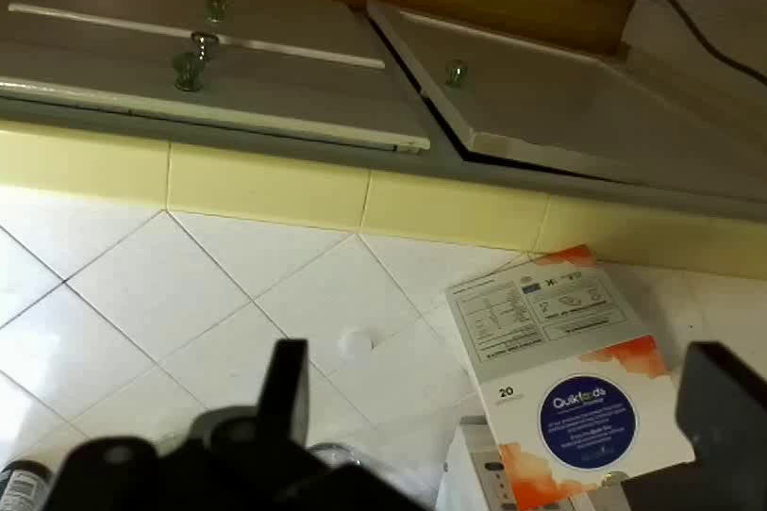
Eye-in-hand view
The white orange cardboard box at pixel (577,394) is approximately 13.1 cm in width.
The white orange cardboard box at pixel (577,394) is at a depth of 49.7 cm.
